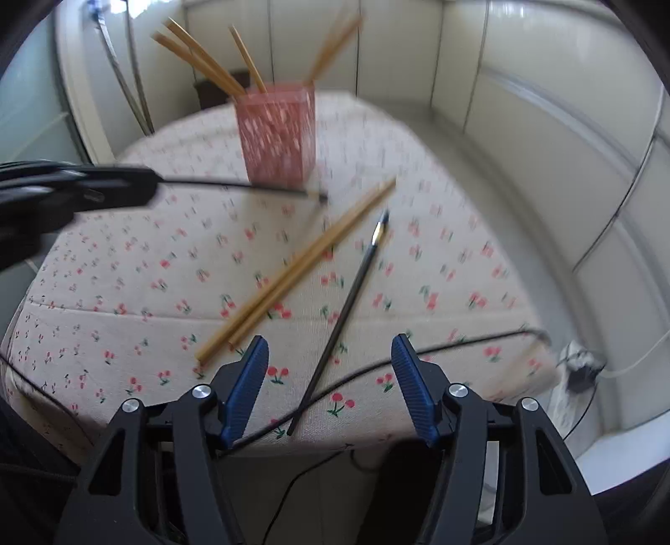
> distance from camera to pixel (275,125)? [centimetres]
It's about 21.7 cm away.
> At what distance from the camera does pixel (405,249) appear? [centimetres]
It's roughly 21.6 cm from the lens.
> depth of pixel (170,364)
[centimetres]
Roughly 15.1 cm.
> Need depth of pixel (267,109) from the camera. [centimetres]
It's 20.3 cm away.
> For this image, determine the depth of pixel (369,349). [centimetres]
It's 16.3 cm away.
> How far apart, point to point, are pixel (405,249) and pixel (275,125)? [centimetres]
Just about 17.2 cm.
